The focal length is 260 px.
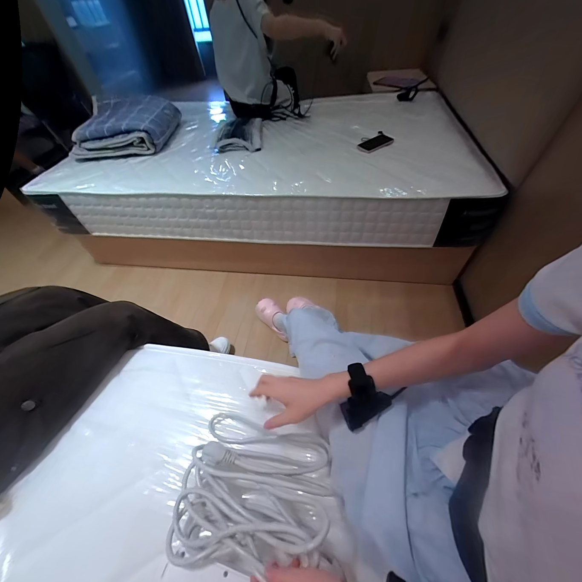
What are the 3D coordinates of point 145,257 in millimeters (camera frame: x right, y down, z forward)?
(-804, -184, 1412)

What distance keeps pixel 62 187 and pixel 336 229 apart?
1.209 m

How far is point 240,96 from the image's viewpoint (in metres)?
1.599

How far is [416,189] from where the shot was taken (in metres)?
0.895

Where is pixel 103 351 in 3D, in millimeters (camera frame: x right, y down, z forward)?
(-399, 130, 547)

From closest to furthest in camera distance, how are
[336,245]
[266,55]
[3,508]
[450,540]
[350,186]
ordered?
[450,540] < [3,508] < [350,186] < [336,245] < [266,55]

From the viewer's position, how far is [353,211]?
965mm

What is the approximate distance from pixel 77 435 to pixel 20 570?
0.566 feet

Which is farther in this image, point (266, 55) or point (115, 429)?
point (266, 55)

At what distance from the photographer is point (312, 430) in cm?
44.2

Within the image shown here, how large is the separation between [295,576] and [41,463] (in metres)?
0.475

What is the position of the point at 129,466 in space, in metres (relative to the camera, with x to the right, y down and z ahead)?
(-0.278, 0.303, 0.441)

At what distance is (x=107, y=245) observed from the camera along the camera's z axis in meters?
1.367

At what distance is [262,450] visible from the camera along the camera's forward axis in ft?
1.444

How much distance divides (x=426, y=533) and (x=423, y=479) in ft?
0.173

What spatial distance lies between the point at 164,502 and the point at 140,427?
0.135 metres

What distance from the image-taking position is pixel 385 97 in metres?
1.425

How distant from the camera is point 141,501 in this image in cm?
41.0

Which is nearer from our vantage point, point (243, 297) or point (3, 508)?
point (3, 508)

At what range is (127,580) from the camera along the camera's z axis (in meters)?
0.359

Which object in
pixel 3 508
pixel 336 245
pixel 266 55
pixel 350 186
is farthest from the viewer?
pixel 266 55

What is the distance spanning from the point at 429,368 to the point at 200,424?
40.1 cm

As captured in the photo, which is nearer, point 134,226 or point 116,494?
point 116,494
